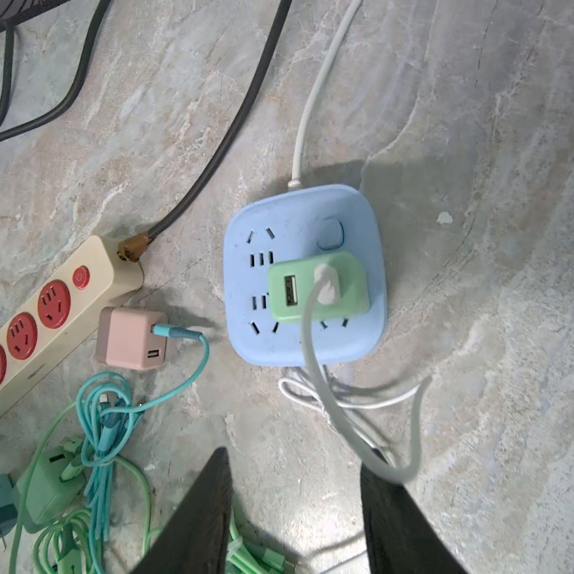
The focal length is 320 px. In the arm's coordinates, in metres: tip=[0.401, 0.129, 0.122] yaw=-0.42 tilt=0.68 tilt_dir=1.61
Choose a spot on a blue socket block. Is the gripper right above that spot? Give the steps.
Blue socket block: pixel (239, 279)
Going straight down, the gripper lands at: (353, 395)
Offset right in the picture ~ -0.066 m
Offset up in the picture ~ 0.068 m
Picture right, in the arm's axes = (cos(yaw), sin(yaw)) = (cos(-0.42), sin(-0.42)) = (0.913, -0.408)
Picture up, in the arm's axes = (-sin(yaw), cos(yaw)) = (0.408, 0.913)
Move = offset right * picture right + offset up * picture up = -0.066 * (0.913, -0.408) + 0.068 * (0.408, 0.913) = (-0.033, 0.089) m
New position = tip + move = (0.401, 0.129) + (-0.033, 0.089) = (0.368, 0.218) m
Distance to move = sqrt((-0.033)**2 + 0.089**2) = 0.095 m
Lined up (within 0.02 m)? 0.095 >= 0.02, so no
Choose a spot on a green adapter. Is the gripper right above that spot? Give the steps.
Green adapter: pixel (353, 289)
Going straight down, the gripper lands at: (353, 395)
Offset right in the picture ~ 0.011 m
Offset up in the picture ~ 0.055 m
Picture right, in the arm's axes = (cos(yaw), sin(yaw)) = (cos(-0.42), sin(-0.42)) = (0.913, -0.408)
Picture up, in the arm's axes = (-sin(yaw), cos(yaw)) = (0.408, 0.913)
Move = offset right * picture right + offset up * picture up = 0.011 * (0.913, -0.408) + 0.055 * (0.408, 0.913) = (0.032, 0.046) m
New position = tip + move = (0.401, 0.129) + (0.032, 0.046) = (0.433, 0.175) m
Distance to move = sqrt(0.032**2 + 0.046**2) = 0.056 m
Lined up (within 0.02 m)? 0.056 >= 0.02, so no
